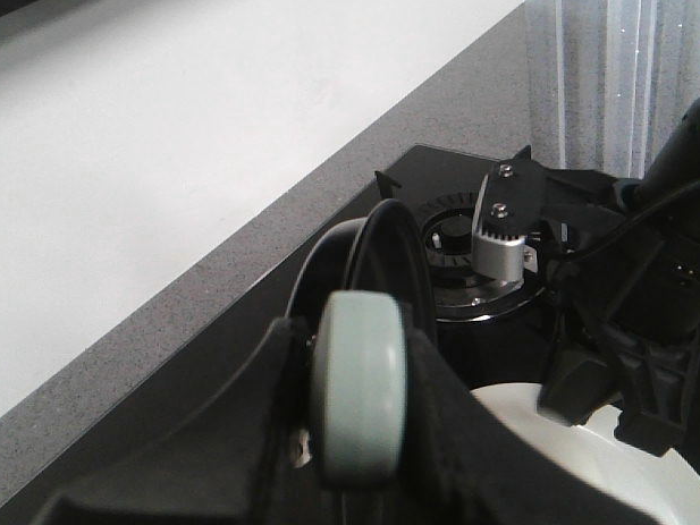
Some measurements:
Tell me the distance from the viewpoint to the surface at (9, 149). 0.461 meters.
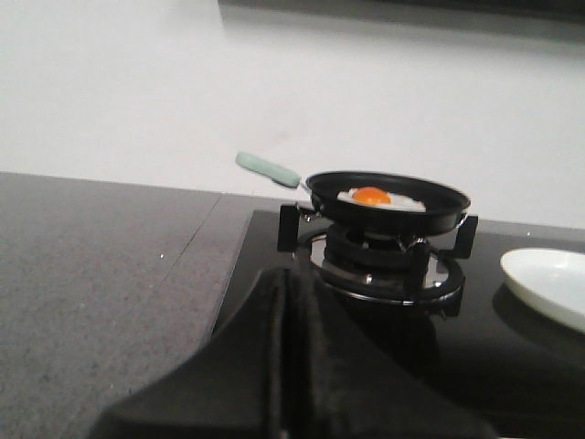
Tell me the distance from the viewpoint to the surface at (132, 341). 0.319 meters.
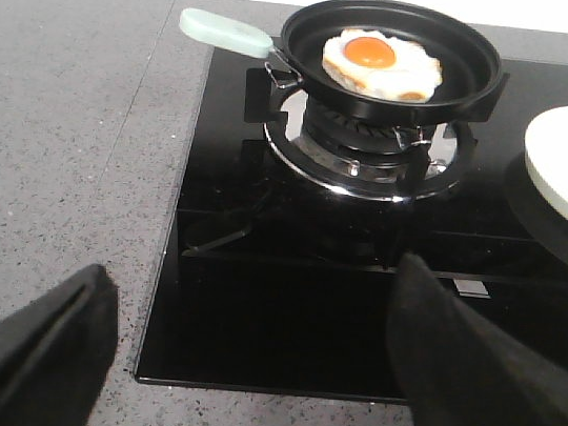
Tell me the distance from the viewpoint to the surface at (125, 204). 0.365 meters.
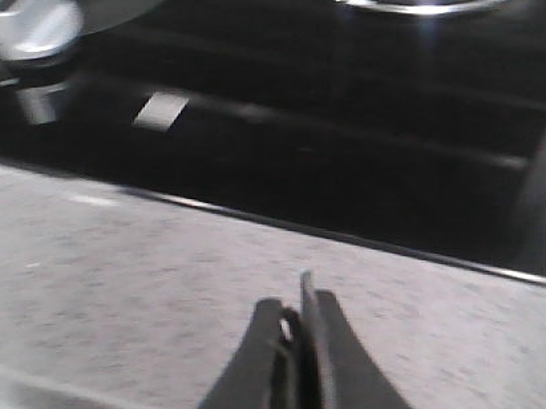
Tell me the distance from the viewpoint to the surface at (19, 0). 0.306 meters.
